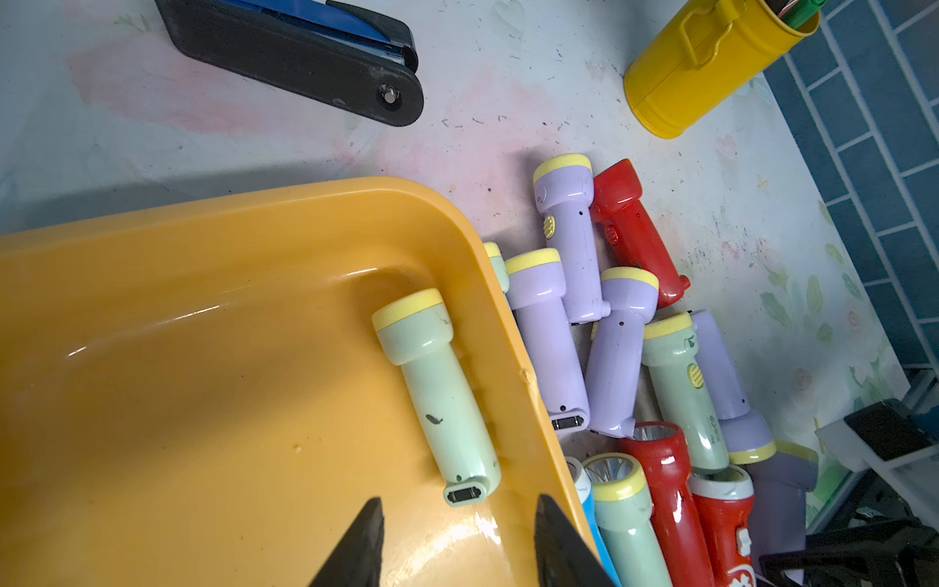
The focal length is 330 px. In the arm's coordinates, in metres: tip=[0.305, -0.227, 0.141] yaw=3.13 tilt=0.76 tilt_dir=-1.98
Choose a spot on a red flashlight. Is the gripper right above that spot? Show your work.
Red flashlight: pixel (631, 233)
Spot straight below the gripper: (392, 441)
Error right in the image: about 0.188 m
Error up in the image: about 0.149 m
Image right, in the arm's axes = (cos(yaw), sin(yaw)) = (cos(3.13), sin(3.13)) = (-1.000, 0.012)
Image up, in the arm's axes = (-sin(yaw), cos(yaw)) = (-0.012, -1.000)
Move = error right * image right + error up * image up = 0.188 * (-1.000, 0.012) + 0.149 * (-0.012, -1.000) = (-0.190, -0.147) m
Goal = tip + move = (0.305, -0.227) + (-0.190, -0.147) = (0.115, -0.374) m
Distance to move = sqrt((-0.190)^2 + (-0.147)^2) = 0.240 m
Lined up (within 0.02 m)? 0.240 >= 0.02, so no
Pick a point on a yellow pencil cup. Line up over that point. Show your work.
Yellow pencil cup: pixel (722, 39)
Spot straight below the gripper: (392, 441)
Error right in the image: about 0.242 m
Error up in the image: about 0.290 m
Image right, in the arm's axes = (cos(yaw), sin(yaw)) = (cos(3.13), sin(3.13)) = (-1.000, 0.012)
Image up, in the arm's axes = (-sin(yaw), cos(yaw)) = (-0.012, -1.000)
Move = error right * image right + error up * image up = 0.242 * (-1.000, 0.012) + 0.290 * (-0.012, -1.000) = (-0.245, -0.287) m
Goal = tip + move = (0.305, -0.227) + (-0.245, -0.287) = (0.060, -0.514) m
Distance to move = sqrt((-0.245)^2 + (-0.287)^2) = 0.377 m
Lined up before the move (within 0.02 m)? 0.377 >= 0.02, so no
